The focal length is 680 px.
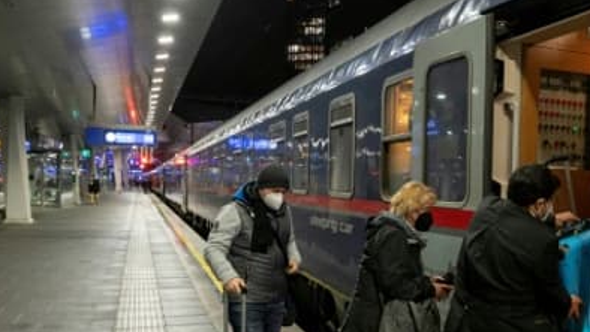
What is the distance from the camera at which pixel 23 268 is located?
12.5 metres

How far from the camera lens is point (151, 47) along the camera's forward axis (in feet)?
46.1

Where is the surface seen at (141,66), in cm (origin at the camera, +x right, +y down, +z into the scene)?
(-346, -230, 1671)

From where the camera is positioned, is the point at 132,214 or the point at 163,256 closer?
the point at 163,256

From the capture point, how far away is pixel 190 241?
1763 centimetres

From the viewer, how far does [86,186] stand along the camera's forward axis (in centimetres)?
4966

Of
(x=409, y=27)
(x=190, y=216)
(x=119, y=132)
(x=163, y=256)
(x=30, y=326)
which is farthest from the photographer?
(x=119, y=132)

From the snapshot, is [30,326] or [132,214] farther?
[132,214]

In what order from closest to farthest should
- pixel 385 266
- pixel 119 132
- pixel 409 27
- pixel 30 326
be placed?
pixel 385 266, pixel 409 27, pixel 30 326, pixel 119 132

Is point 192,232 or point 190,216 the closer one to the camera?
point 192,232

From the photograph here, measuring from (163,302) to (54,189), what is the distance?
32901 millimetres

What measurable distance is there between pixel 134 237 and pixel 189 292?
9.19 meters

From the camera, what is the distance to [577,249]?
3360 millimetres

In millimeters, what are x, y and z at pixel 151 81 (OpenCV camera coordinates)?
(-3745, -2269, 19392)

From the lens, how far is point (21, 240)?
689 inches

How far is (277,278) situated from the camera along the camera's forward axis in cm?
442

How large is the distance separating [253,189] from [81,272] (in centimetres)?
845

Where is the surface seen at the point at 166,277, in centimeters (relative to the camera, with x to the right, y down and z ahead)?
(-199, 180, 1138)

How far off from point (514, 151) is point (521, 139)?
0.10 m

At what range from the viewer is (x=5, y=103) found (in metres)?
21.4

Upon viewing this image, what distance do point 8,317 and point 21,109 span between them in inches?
569

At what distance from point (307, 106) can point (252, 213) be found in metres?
3.99

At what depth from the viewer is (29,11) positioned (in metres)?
11.0
